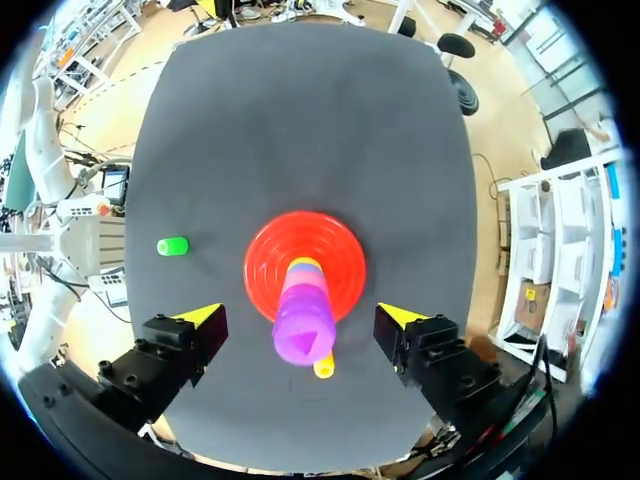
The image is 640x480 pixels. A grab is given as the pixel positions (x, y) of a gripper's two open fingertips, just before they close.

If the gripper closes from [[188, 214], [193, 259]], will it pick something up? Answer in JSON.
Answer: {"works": false, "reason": "misses"}

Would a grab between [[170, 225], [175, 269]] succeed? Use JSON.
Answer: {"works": true}

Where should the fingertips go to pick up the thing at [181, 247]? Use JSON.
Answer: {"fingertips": [[174, 231], [176, 261]]}

